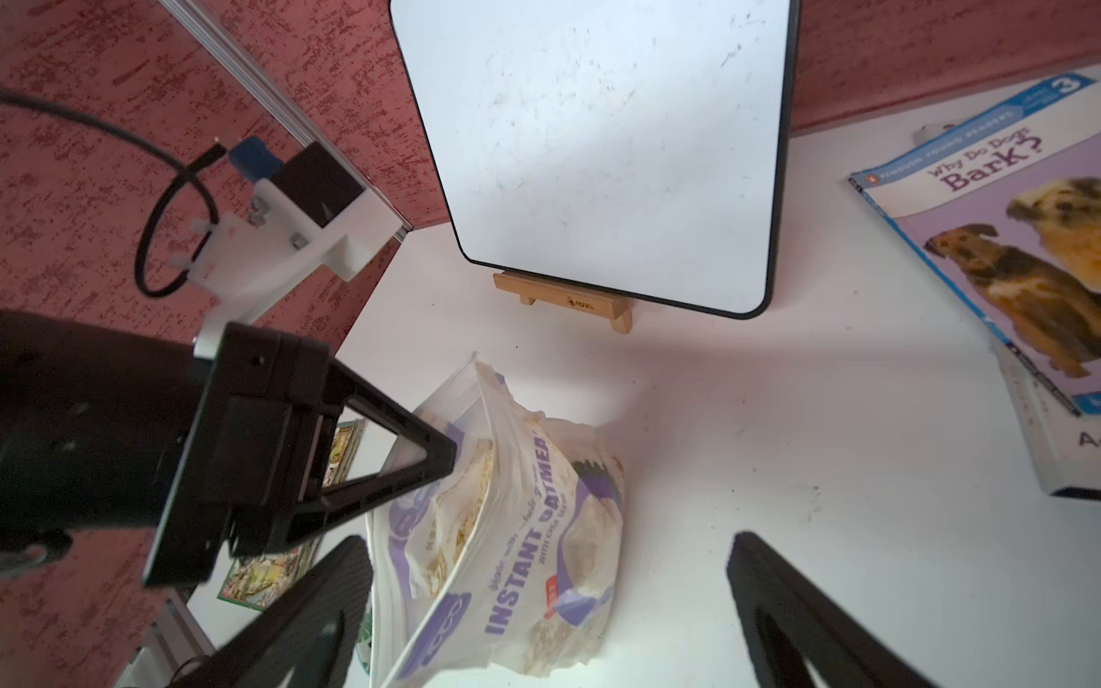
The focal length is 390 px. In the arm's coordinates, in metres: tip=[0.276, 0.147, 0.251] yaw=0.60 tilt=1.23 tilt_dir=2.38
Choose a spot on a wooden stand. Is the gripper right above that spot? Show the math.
Wooden stand: at (564, 297)
Going straight down, the gripper lands at: (726, 644)
Gap right in the image ≈ -0.077 m
Gap up in the image ≈ 0.283 m
Image right, in the arm's axes = (cos(yaw), sin(yaw)) = (cos(0.60), sin(0.60)) = (0.825, 0.565)
Image up, in the arm's axes = (-sin(yaw), cos(yaw)) = (-0.565, 0.825)
Move = gap right × image right + gap up × image up = -0.077 × (0.825, 0.565) + 0.283 × (-0.565, 0.825) = (-0.223, 0.190) m
Goal = tip + move = (0.276, 0.147) + (-0.223, 0.190) = (0.053, 0.337) m
Length of the move = √((-0.223)² + 0.190²) = 0.293 m
Lined up (within 0.02 m)? 0.293 ≥ 0.02, so no
